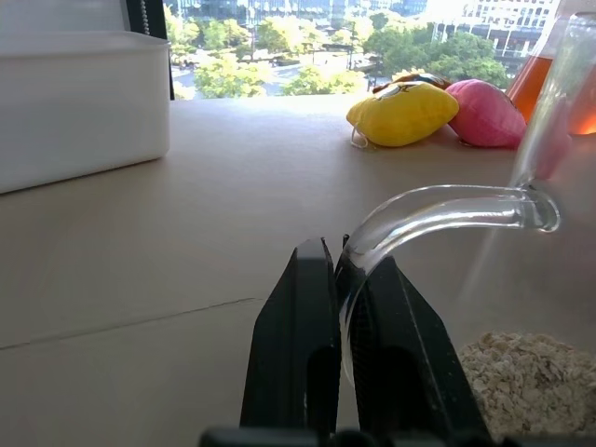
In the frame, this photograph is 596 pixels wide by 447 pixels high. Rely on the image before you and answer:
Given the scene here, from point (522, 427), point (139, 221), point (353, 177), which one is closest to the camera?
point (522, 427)

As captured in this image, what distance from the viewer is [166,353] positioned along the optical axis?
14.0 cm

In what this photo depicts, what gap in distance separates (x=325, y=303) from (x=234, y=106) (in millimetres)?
438

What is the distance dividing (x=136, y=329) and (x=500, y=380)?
14.3 cm

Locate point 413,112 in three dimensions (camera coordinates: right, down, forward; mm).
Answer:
(102, -105, 334)

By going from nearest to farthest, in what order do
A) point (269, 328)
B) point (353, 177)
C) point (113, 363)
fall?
1. point (269, 328)
2. point (113, 363)
3. point (353, 177)

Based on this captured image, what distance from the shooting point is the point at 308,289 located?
72 millimetres

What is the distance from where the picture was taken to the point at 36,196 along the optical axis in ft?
0.819

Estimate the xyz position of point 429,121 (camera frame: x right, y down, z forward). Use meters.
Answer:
(0.120, -0.098, 0.339)

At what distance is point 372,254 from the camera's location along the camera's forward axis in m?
0.080

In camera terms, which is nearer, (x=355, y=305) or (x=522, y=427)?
(x=355, y=305)

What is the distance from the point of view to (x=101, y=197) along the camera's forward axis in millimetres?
251

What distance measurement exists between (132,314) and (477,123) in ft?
1.107

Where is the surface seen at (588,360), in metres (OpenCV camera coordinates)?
(0.102, 0.049, 0.126)

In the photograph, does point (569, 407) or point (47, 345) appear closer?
point (569, 407)

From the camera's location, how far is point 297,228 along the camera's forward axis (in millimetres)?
222

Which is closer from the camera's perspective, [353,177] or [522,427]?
[522,427]

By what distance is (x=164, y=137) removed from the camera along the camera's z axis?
0.293 m

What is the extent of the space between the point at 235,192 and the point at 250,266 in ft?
0.294

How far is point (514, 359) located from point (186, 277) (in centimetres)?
14.8

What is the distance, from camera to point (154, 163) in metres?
0.302

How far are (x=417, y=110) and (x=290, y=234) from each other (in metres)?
0.199

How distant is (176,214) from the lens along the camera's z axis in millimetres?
234
